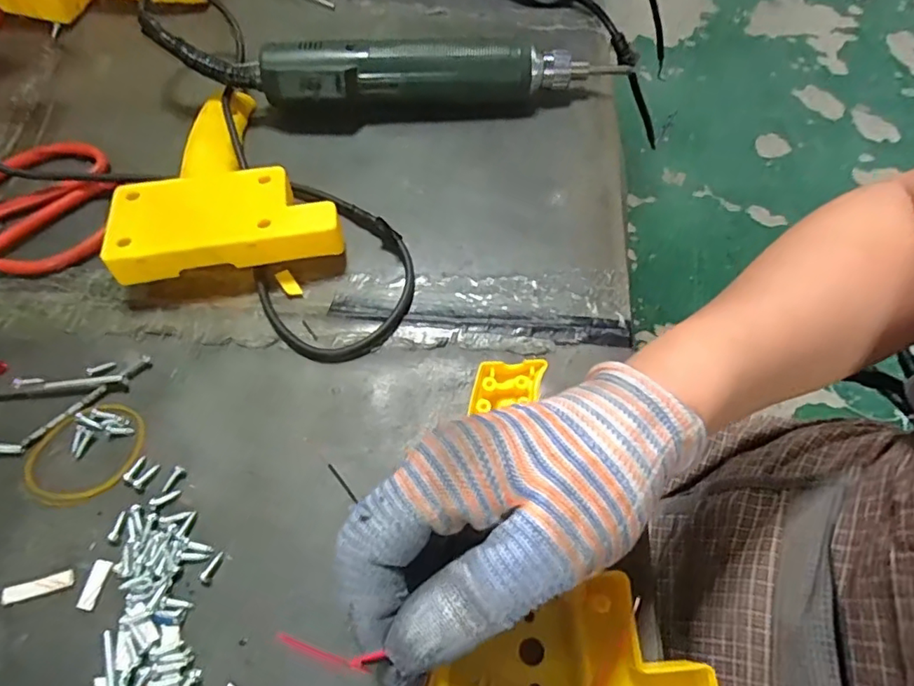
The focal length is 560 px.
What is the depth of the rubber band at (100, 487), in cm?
28.4
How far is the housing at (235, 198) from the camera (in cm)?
34.9
